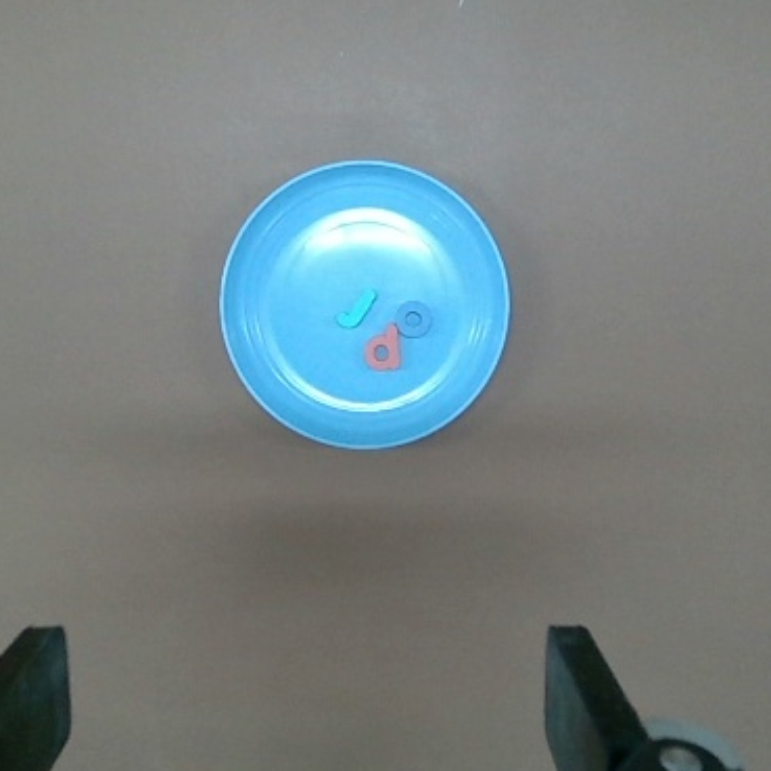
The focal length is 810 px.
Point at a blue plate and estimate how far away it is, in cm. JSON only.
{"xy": [366, 281], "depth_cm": 57.1}
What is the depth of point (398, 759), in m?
0.61
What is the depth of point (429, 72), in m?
0.56
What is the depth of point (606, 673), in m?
0.13
